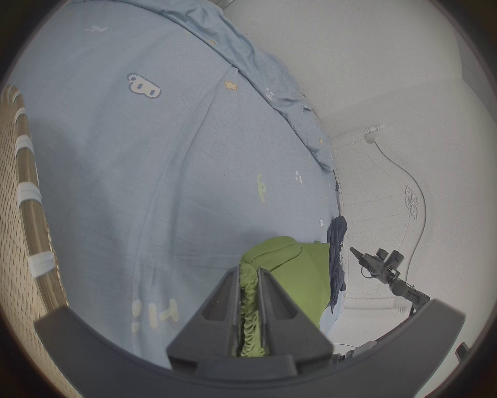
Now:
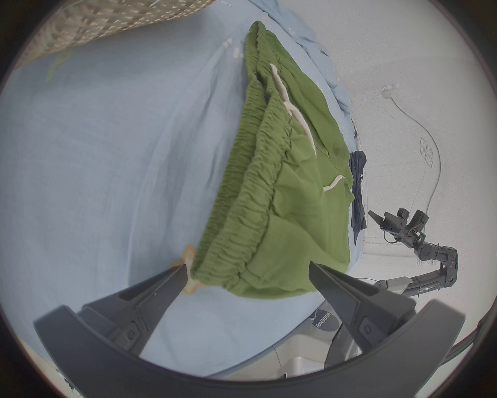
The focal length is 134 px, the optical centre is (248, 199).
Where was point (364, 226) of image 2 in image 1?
[344, 288]
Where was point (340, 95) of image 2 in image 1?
[322, 157]
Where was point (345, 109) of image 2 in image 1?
[327, 169]
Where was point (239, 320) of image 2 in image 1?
out of view
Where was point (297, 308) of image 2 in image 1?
out of view
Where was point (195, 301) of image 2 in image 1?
out of view
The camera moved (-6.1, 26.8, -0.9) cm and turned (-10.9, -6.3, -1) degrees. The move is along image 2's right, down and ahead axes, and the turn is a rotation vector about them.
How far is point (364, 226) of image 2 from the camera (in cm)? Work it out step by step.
Match in image 1: (344, 288)
Lens distortion: too large to triangulate
Depth ≈ 63.5 cm
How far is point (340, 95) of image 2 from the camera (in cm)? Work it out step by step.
Match in image 1: (322, 157)
Lens distortion: too large to triangulate
Depth ≈ 54.7 cm
